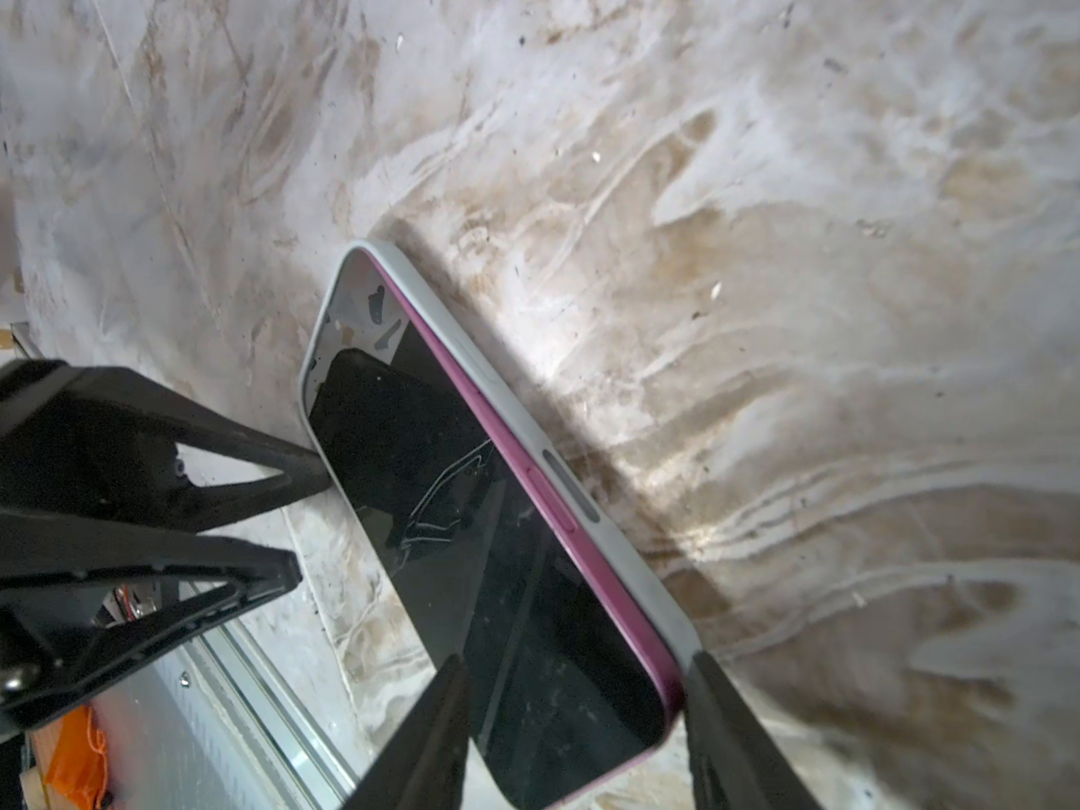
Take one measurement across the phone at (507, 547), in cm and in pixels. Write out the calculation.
Real span ≈ 15.1 cm
Endpoints: (346, 255), (627, 765)
Apparent span = √((627 - 346)² + (765 - 255)²) = 582 px
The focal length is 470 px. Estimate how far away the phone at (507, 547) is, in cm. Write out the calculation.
Depth = focal length × real span / apparent span = 470 × 15.1 / 582 = 12.2 cm
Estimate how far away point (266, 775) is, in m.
0.256
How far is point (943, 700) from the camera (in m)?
0.083
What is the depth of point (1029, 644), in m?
0.076
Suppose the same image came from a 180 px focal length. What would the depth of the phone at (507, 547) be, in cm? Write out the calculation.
Depth = focal length × real span / apparent span = 180 × 15.1 / 582 = 4.7 cm
